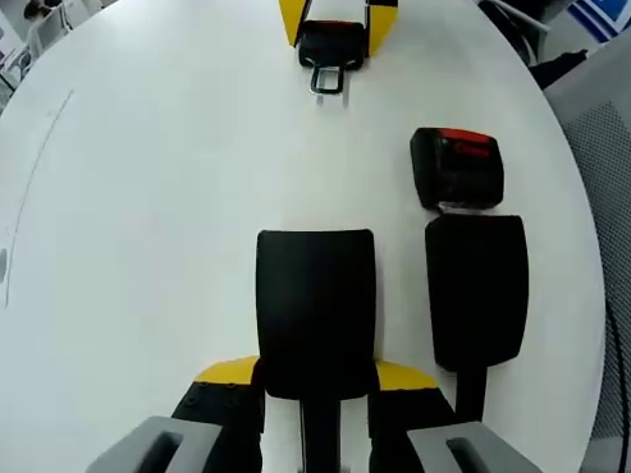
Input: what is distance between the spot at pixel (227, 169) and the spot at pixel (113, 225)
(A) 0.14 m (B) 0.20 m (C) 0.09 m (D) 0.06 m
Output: (C) 0.09 m
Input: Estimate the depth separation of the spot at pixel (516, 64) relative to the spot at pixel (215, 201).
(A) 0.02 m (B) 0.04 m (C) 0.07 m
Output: (B) 0.04 m
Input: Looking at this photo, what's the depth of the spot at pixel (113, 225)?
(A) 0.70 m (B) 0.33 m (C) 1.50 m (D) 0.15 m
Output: (D) 0.15 m
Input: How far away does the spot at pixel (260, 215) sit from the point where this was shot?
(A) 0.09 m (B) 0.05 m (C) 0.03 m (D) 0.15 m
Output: (D) 0.15 m
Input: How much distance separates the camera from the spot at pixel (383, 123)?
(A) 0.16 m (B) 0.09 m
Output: (A) 0.16 m
